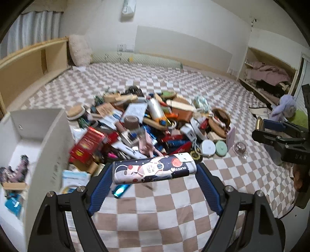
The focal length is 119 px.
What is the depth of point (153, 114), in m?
0.39
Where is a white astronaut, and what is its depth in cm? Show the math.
Location: (154, 170)
Edges: (114, 174), (164, 167)
Size in the image = sqrt((164 - 114)^2 + (174 - 167)^2) = 50 px
Real size: about 4.6 cm
Distance from the camera = focal length * real size / size in the image = 119 * 4.6 / 50 = 10.9 cm
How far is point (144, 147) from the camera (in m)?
0.27
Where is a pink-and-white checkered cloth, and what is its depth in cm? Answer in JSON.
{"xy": [165, 213], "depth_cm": 19.9}
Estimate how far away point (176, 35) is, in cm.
89.1
